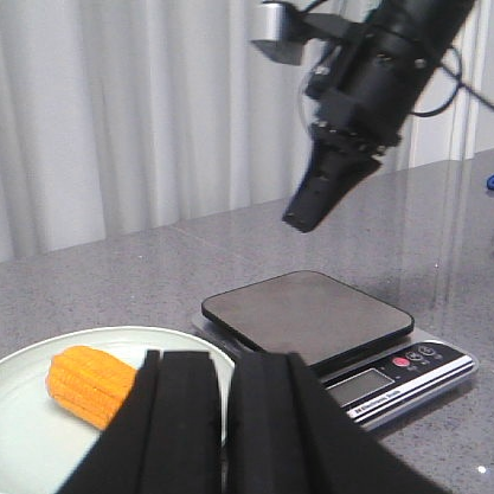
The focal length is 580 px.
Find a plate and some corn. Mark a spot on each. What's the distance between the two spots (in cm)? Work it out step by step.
Plate: pixel (13, 444), depth ≈ 39.4 cm
Corn: pixel (89, 382), depth ≈ 39.7 cm
Gap in the image plane ≈ 6.5 cm
Depth gap = 39.7 − 39.4 = 0.3 cm
Distance = √(gap in the image plane² + depth gap²) = √(6.5² + 0.3²) = 6.5 cm
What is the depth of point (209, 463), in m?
0.082
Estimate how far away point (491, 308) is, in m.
0.566
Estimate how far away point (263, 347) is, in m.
0.456
